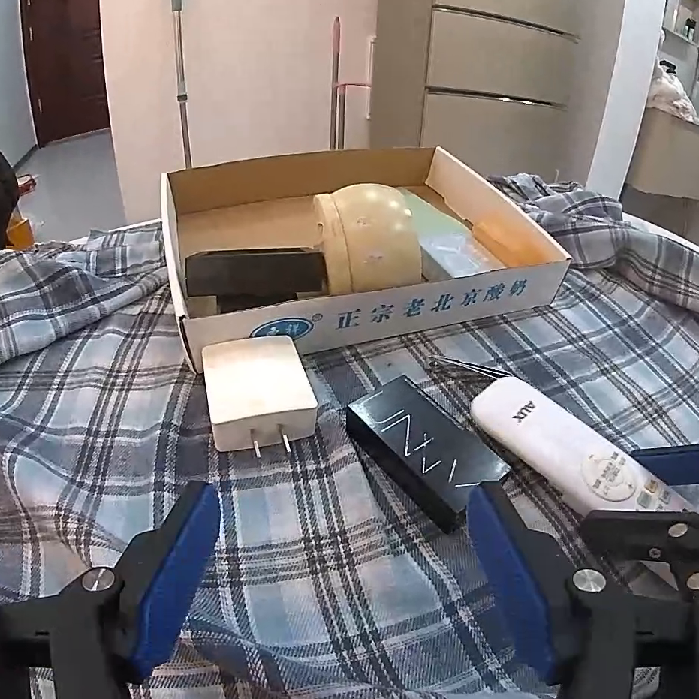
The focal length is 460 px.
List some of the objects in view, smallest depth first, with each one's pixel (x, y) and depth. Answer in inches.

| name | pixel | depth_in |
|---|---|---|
| black box | [438, 462] | 6.9 |
| white power adapter | [260, 392] | 7.6 |
| beige round container | [369, 241] | 8.5 |
| black box | [239, 279] | 8.6 |
| cardboard box | [262, 202] | 13.9 |

